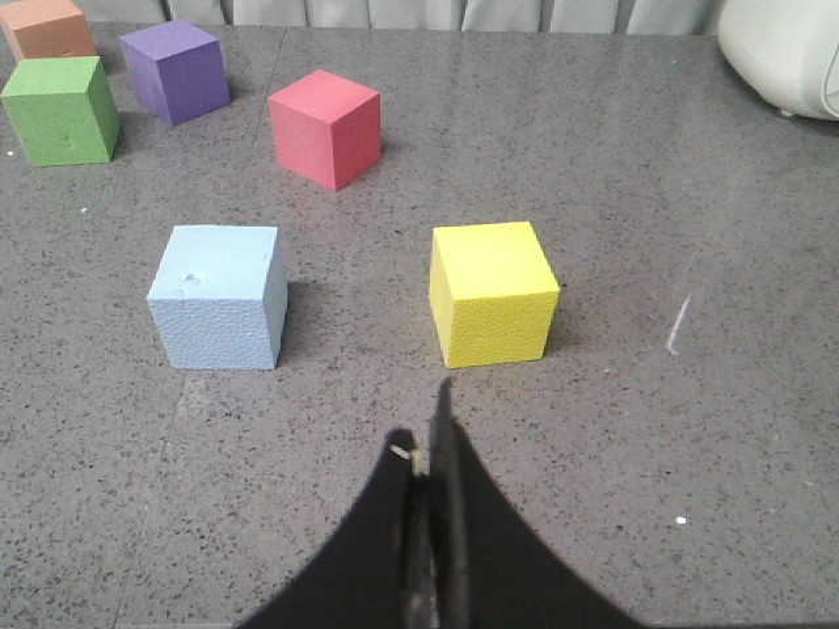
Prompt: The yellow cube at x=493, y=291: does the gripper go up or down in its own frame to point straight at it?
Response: down

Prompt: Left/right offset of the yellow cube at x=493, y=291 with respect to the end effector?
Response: 3.7cm right

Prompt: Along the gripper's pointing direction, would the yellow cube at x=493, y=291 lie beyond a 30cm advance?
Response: no

